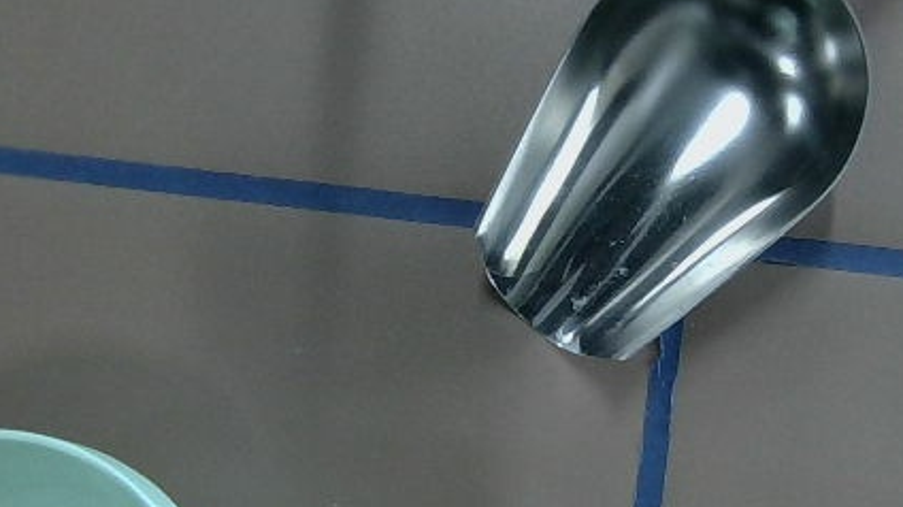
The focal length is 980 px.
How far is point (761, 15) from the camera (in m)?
0.322
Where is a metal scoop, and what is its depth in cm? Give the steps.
Pixel: (680, 145)
Opposite edges: (592, 7), (852, 149)
Apparent size = √((852 − 592)² + (149 − 7)²) = 296 px
Physical size ≈ 9.6 cm
Depth = focal length × physical size / apparent size = 980 × 9.6 / 296 = 31.8 cm
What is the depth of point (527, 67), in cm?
35.8
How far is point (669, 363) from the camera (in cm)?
35.6
